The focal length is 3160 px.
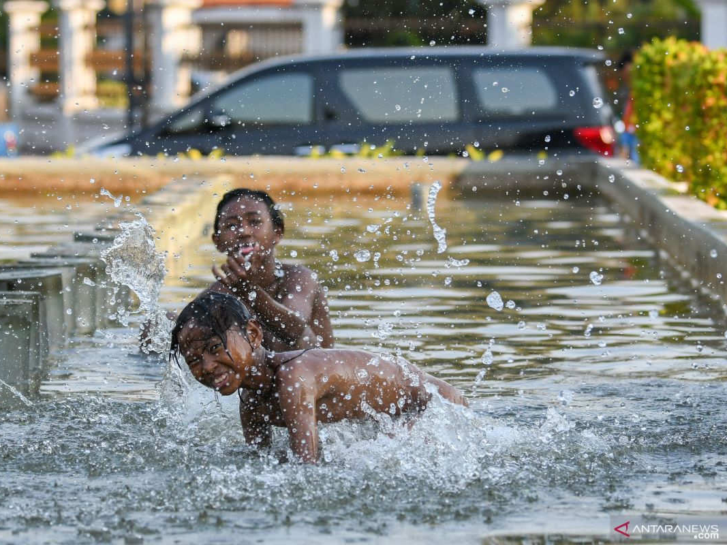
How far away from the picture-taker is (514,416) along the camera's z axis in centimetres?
1248

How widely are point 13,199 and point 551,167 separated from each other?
5608 mm

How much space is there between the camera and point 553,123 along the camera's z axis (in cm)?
3318

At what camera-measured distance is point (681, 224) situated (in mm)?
21888

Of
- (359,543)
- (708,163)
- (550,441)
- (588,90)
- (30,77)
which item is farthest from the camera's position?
(30,77)

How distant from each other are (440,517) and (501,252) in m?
14.0

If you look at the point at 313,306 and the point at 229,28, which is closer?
the point at 313,306

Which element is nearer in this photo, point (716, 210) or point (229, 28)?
point (716, 210)

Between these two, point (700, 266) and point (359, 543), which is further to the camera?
point (700, 266)

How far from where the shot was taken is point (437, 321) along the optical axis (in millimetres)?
17203

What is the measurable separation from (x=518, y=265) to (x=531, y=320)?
4.56 metres

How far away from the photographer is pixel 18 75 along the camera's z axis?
69.6 meters

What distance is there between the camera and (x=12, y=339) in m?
13.5

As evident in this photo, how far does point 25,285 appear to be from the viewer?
15268 mm

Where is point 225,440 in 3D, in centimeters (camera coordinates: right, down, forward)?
(-51, 62, 1166)

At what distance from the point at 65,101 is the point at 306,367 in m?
55.8

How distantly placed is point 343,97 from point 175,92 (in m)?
29.3

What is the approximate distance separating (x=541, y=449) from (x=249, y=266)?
5.25 feet

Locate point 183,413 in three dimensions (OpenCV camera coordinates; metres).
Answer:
(-0.71, 0.56, 12.42)

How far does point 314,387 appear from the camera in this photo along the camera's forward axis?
417 inches

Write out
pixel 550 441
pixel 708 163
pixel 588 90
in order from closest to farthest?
1. pixel 550 441
2. pixel 708 163
3. pixel 588 90

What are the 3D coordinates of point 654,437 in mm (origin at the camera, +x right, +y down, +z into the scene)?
(1064, 604, 11561)

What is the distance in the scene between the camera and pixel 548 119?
3318 cm
